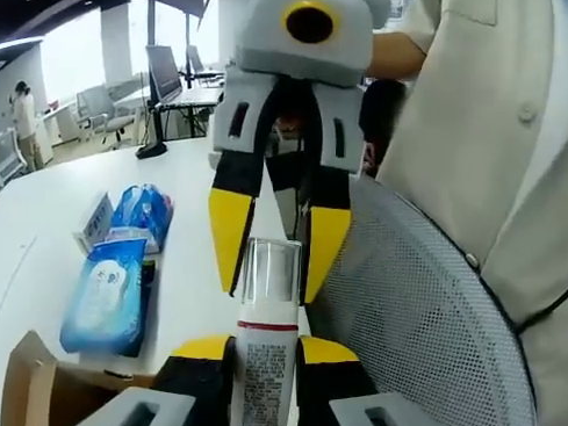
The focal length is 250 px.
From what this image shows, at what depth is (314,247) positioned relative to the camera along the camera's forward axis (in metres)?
0.112

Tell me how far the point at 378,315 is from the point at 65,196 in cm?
74.9

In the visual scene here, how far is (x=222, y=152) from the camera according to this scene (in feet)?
0.389

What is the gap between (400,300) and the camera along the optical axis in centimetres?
22.8

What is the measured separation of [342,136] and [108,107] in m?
3.282

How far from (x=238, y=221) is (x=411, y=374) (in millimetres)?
233

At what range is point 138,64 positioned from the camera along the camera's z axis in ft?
9.691

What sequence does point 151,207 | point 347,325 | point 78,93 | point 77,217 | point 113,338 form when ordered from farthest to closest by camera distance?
point 78,93, point 77,217, point 151,207, point 347,325, point 113,338

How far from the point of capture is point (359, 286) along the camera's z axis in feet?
0.909

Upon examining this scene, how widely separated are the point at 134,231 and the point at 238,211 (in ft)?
0.974

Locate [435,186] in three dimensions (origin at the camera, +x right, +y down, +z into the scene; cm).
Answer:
(15.5, -2.9, 21.6)

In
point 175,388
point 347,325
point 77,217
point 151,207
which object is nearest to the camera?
point 175,388

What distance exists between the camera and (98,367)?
18.8cm

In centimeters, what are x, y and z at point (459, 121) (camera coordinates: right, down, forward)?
(17.5, -9.2, 18.4)

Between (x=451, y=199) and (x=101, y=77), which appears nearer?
(x=451, y=199)

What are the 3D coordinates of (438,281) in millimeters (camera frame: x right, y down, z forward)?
(150, 63, 195)

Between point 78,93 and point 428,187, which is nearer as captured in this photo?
point 428,187

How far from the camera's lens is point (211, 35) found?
289.7cm

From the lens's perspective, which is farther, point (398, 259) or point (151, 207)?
point (151, 207)

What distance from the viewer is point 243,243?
4.37 inches

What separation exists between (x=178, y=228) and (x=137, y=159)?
0.382 metres

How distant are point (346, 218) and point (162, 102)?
90.0cm

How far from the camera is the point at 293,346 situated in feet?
0.326
